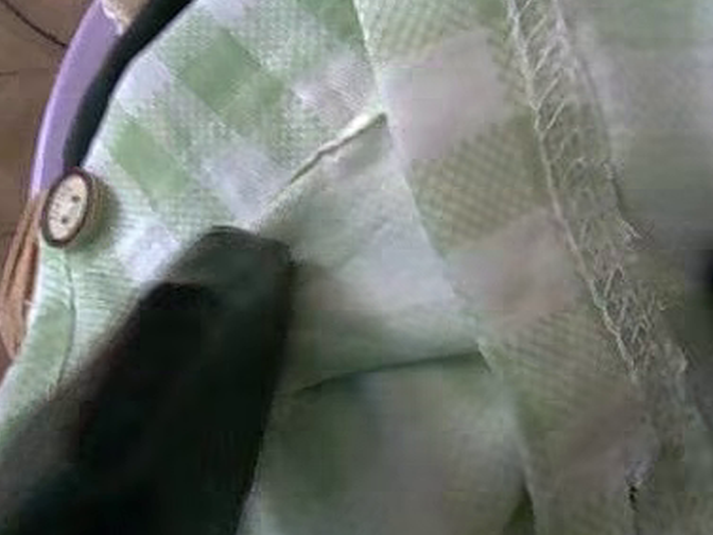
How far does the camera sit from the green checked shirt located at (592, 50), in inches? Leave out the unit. 3.2
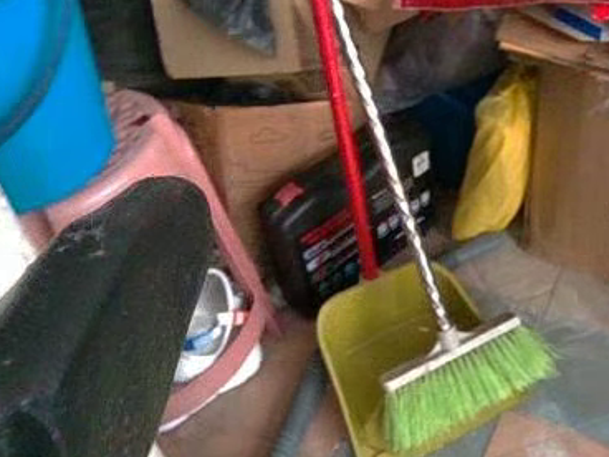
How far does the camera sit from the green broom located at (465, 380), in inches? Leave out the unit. 35.7
